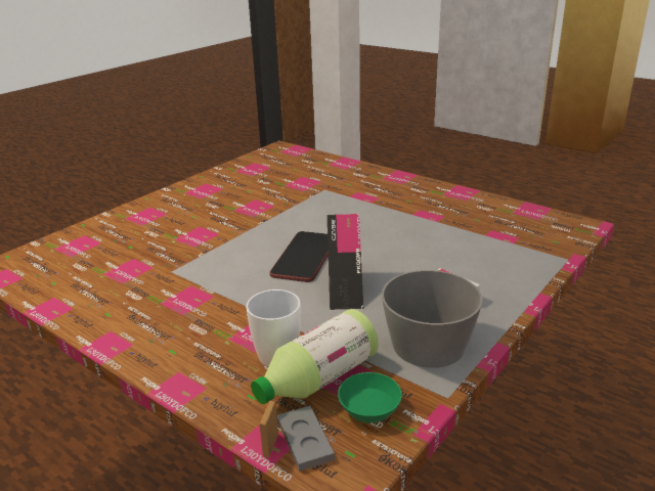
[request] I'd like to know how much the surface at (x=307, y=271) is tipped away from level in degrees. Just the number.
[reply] 0
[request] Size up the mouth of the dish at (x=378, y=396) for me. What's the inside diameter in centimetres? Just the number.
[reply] 7
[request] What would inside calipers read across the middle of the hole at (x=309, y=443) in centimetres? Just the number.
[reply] 2
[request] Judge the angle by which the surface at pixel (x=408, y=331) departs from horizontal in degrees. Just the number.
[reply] 79
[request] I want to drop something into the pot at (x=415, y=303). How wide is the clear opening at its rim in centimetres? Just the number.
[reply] 13
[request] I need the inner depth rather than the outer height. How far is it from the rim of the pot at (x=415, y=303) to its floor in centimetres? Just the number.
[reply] 8
